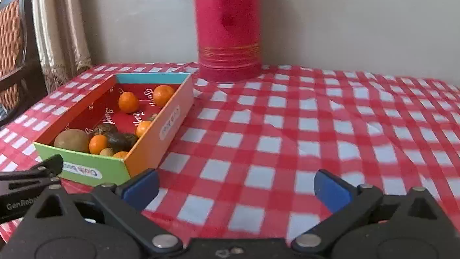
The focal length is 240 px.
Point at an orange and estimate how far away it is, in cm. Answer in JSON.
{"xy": [128, 102], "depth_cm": 39.0}
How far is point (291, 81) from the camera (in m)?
0.499
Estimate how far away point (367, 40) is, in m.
0.523
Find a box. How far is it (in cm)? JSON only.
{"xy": [92, 169], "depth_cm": 23.0}
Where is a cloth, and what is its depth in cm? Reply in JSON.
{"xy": [241, 162], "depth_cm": 29.6}
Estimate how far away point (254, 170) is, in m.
0.282
